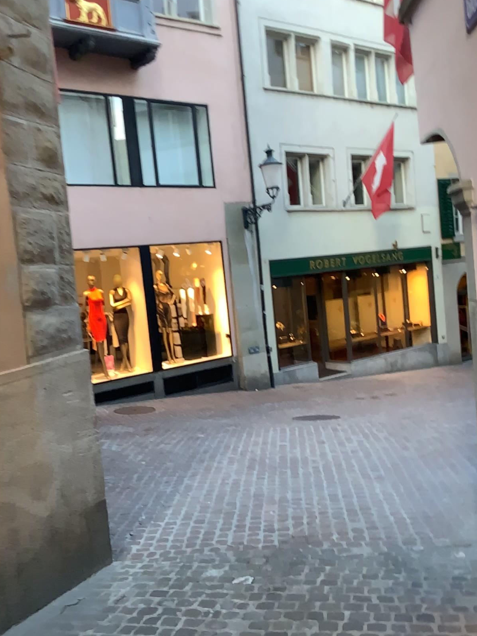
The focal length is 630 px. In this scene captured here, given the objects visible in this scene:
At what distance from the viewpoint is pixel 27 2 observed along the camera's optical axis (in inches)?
143

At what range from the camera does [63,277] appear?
3.84 metres

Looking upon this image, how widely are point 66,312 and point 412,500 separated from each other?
2945 millimetres

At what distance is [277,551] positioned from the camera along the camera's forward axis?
13.1 feet

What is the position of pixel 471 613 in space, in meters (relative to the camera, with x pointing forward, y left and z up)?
(2.99, -1.09, -1.38)

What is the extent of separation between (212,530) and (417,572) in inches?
58.3

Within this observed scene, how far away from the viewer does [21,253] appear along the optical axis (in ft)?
11.3

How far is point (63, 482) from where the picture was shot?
12.1ft

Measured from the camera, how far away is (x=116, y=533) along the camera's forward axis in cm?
454

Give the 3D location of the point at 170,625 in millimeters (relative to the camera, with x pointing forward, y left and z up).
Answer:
(3104, 332, -1501)

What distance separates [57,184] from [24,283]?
2.32 ft

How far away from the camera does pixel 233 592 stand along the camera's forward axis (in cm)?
343

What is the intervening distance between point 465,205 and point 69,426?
2.66 metres

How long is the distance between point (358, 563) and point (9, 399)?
2.20 m

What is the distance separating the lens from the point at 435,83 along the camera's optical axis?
4.12 m

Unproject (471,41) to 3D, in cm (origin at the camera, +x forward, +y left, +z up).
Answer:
(333, -122, 145)

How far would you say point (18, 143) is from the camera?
346cm
